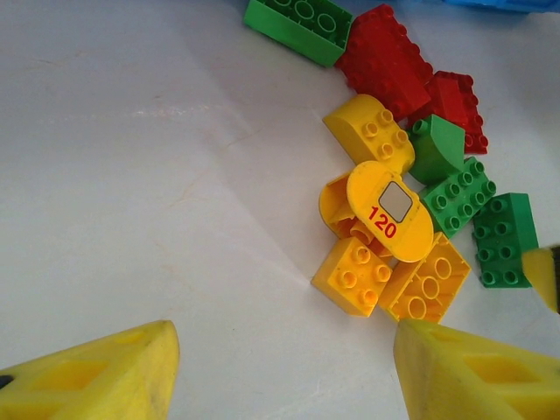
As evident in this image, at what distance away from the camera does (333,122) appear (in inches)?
8.50

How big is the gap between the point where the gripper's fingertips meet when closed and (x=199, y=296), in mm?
87

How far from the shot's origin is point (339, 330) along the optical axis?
195 millimetres

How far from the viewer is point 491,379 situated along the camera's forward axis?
2.82 inches

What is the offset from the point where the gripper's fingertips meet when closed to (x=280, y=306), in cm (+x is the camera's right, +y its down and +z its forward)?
(-0.2, 1.7, 9.1)

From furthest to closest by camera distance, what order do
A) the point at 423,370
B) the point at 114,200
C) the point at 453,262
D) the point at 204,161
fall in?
the point at 453,262
the point at 204,161
the point at 114,200
the point at 423,370

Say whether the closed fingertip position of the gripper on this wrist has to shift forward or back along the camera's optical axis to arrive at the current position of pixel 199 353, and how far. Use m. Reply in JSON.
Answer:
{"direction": "forward", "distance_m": 0.071}

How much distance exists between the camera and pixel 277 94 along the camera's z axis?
21.3 centimetres

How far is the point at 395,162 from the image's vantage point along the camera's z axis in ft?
0.699

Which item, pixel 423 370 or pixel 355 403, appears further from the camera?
pixel 355 403

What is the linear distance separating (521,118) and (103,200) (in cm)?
34.3

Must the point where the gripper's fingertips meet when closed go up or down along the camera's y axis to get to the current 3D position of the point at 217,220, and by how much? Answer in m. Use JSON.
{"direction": "up", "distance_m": 0.029}

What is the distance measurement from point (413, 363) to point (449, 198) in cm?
16.8

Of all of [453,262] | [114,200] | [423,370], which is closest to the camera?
[423,370]

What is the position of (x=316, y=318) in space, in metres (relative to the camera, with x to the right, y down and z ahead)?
(0.020, 0.060, 0.191)

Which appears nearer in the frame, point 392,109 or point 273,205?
point 273,205

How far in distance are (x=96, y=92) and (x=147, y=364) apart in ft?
0.487

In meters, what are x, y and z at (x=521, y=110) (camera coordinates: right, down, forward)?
(0.220, -0.090, 0.310)

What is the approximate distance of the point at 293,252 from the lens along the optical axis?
0.194 m

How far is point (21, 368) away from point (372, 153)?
188 mm

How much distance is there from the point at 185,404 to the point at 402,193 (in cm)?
15.4

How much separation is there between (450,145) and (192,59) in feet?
0.544

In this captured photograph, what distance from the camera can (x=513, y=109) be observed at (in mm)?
305

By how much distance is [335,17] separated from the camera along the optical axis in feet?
0.726

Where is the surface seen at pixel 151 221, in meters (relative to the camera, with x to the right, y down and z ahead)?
(-0.063, 0.006, 0.169)

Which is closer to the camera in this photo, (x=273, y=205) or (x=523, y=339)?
(x=273, y=205)

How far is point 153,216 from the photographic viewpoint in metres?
0.170
